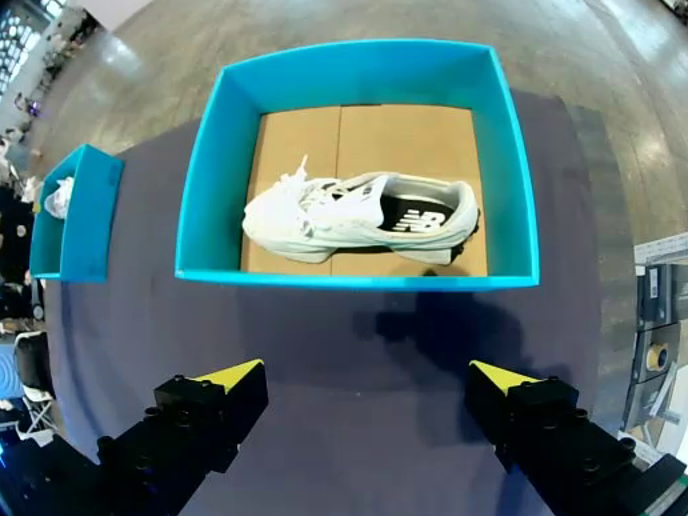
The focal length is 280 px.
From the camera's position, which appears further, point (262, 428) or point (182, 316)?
point (182, 316)

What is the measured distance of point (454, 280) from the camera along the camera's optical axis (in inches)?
8.71

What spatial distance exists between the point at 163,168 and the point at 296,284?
0.462 metres

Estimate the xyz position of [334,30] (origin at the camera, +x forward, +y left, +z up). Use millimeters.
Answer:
(1403, 105, 1504)

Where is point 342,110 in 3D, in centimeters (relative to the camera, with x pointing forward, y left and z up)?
(40.9, 0.7, 23.9)

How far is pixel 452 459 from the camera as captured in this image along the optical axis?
1.038 ft

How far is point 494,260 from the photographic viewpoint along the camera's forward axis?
1.043 feet

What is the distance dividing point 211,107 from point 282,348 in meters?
0.348

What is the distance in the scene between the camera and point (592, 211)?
32.0 centimetres

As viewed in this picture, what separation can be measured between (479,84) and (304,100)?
0.268 meters

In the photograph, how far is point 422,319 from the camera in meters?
0.354

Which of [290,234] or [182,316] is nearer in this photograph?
[290,234]

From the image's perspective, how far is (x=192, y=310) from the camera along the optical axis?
420mm

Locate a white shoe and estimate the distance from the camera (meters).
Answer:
[356,216], 0.260 meters

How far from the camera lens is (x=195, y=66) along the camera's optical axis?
63.83 inches

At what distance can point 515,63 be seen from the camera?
1146 millimetres

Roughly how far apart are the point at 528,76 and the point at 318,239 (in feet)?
5.639

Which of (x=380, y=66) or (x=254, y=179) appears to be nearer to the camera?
(x=380, y=66)
